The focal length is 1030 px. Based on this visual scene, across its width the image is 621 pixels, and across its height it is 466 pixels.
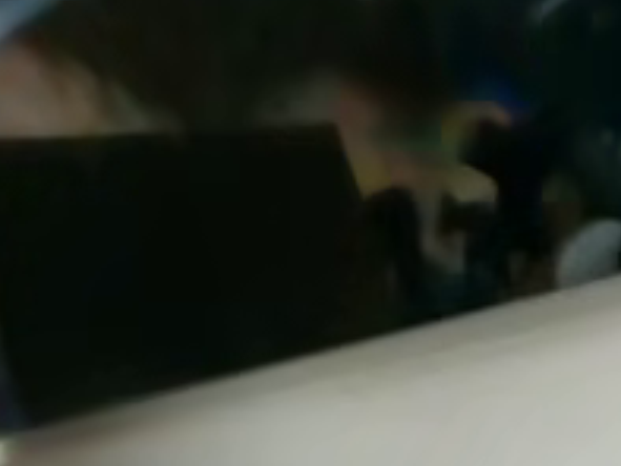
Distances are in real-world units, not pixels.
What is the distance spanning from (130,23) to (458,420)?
0.62 m

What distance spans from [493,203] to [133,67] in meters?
0.46

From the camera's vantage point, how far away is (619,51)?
87.0 cm

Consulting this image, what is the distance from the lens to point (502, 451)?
76.1cm

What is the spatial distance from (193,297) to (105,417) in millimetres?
175

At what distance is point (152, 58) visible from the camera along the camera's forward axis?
114.3 centimetres

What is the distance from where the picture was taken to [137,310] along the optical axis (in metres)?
1.17

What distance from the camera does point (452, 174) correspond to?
97.0 centimetres

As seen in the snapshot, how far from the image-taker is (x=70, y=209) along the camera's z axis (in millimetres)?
1225

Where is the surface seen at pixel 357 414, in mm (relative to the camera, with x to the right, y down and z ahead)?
(39, 145, 836)

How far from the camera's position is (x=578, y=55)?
890 millimetres

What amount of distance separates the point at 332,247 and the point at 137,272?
0.26 metres

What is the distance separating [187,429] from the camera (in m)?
0.96

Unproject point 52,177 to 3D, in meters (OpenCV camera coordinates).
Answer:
(-0.309, -0.067, 1.232)

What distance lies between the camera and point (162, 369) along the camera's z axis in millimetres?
1161

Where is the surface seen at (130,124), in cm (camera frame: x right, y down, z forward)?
(-20.5, -12.6, 117.1)
